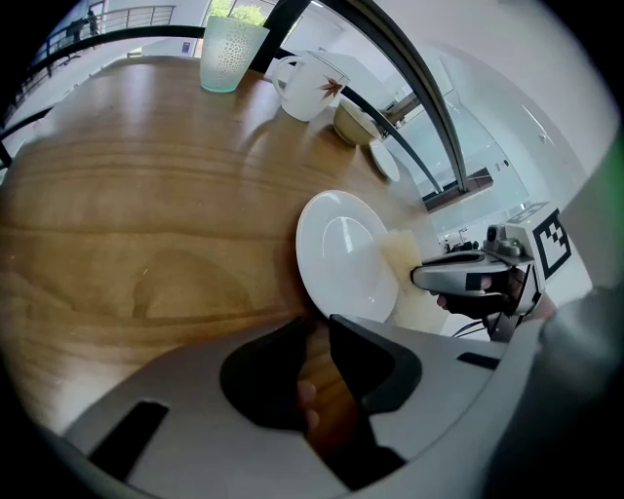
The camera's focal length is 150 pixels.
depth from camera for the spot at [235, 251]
4 inches
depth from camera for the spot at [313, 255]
5 inches
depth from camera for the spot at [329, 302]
5 inches
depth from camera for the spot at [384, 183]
11 inches
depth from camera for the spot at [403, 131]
108 inches
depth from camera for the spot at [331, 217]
6 inches
